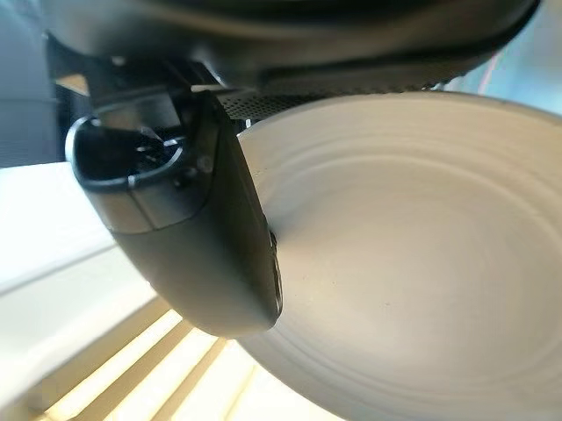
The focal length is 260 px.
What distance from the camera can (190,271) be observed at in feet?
0.219

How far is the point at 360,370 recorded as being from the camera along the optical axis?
16.3cm

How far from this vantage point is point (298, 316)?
0.512 feet

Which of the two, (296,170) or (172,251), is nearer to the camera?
(172,251)

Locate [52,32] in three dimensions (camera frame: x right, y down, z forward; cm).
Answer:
(-3.9, -3.2, 4.4)

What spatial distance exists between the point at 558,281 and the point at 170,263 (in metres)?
0.133

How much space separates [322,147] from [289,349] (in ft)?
0.430

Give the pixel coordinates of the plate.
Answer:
[421, 264]

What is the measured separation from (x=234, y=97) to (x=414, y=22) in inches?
1.66

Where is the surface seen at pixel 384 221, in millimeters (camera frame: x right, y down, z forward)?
(44, 1, 113)

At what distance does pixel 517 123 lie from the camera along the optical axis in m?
0.077

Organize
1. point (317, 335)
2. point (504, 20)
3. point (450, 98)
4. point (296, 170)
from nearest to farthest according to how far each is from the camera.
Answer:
point (504, 20)
point (450, 98)
point (296, 170)
point (317, 335)

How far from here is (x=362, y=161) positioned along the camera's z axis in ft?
0.322

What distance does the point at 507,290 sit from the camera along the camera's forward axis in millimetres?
106

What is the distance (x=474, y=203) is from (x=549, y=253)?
0.105 feet

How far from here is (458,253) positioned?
0.107m

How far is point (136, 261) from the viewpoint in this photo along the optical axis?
64 mm

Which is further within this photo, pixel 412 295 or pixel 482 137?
pixel 412 295
